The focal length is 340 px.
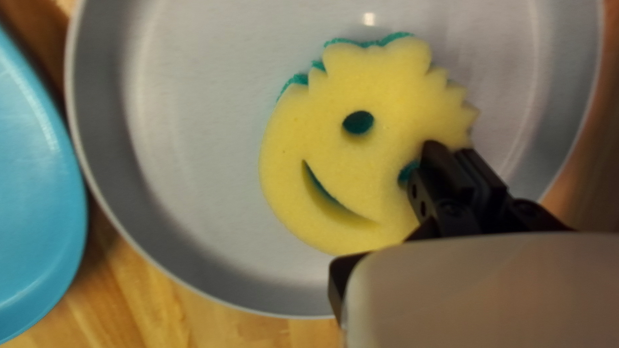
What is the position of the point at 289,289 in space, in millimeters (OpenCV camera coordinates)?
(-11, 79, 231)

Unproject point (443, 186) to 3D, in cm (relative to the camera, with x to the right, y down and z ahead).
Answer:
(5.2, 0.5, 12.9)

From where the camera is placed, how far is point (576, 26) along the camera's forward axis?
0.165m

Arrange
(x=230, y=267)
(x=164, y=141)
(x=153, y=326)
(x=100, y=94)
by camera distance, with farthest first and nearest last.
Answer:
(x=153, y=326) > (x=230, y=267) > (x=164, y=141) > (x=100, y=94)

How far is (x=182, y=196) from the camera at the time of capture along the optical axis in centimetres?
19.6

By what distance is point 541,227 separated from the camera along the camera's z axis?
0.102 meters

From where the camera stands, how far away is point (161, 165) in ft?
0.609

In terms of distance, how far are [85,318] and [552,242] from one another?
27.0 cm

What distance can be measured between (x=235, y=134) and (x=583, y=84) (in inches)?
7.09

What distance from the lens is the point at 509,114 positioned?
196mm

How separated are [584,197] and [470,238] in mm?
218

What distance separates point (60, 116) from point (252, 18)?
0.313 ft

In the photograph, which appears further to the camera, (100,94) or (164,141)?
(164,141)

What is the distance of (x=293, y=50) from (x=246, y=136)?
51mm

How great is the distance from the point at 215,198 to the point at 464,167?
133 mm

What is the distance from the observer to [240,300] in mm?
214

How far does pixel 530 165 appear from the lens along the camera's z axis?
0.201 meters

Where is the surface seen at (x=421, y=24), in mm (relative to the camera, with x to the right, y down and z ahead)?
(57, -73, 168)

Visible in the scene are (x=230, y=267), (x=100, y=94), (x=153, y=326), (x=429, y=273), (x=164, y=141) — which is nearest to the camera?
(x=429, y=273)

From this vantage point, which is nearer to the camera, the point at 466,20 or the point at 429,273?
the point at 429,273

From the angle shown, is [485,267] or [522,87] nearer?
[485,267]

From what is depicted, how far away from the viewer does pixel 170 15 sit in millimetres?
154

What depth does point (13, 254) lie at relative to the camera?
0.651 ft
